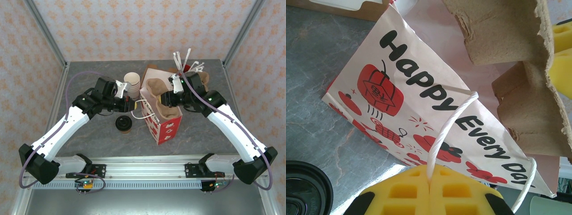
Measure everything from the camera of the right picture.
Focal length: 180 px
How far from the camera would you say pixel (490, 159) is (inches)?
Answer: Approximately 6.1 in.
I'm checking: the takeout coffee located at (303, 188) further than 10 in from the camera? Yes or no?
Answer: no
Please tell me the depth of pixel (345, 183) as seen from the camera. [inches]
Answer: Roughly 11.3 in.
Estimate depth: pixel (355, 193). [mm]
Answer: Approximately 295 mm.
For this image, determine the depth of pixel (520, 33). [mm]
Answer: Depth: 95 mm.
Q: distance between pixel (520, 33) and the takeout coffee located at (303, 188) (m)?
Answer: The distance is about 0.224 m.
